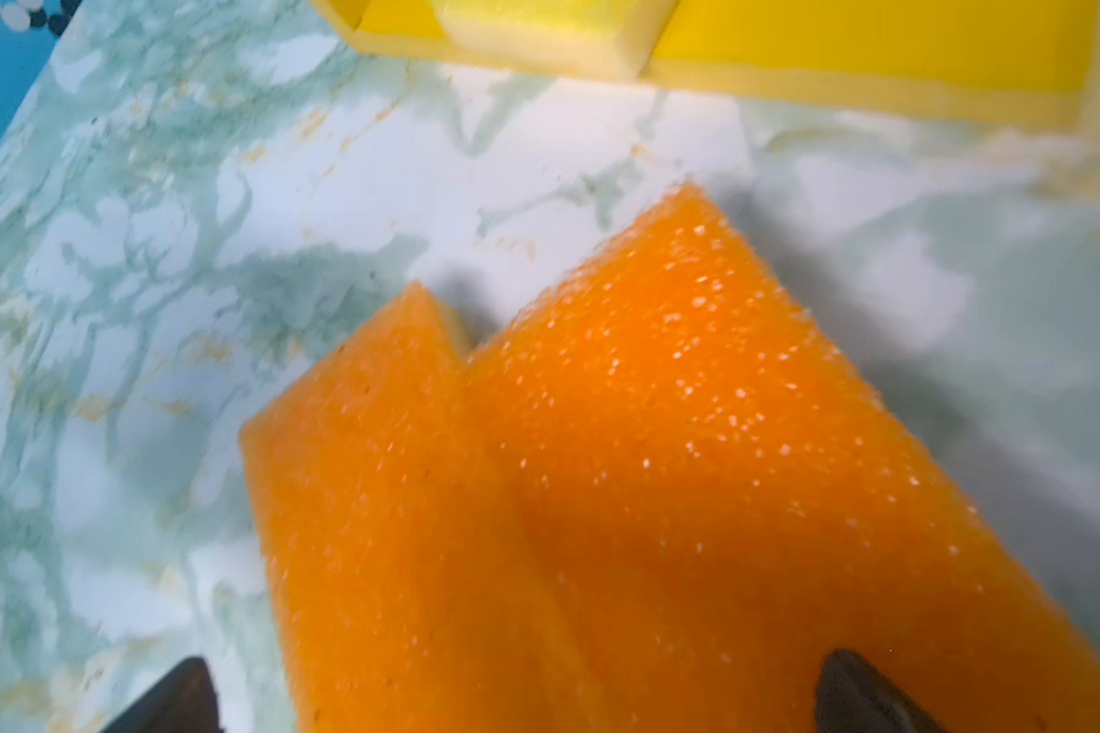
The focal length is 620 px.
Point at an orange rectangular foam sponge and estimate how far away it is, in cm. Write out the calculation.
Location: (750, 526)
Opposite edges: (623, 723), (939, 469)
Size in pixels = √((939 − 623)² + (723 − 469)²) = 405 px
Physical size ≈ 6.7 cm
Depth = focal length × physical size ÷ size in pixels = 620 × 6.7 ÷ 405 = 10.3 cm
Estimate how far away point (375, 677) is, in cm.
13.4
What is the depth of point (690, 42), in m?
0.164
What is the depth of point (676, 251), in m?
0.135
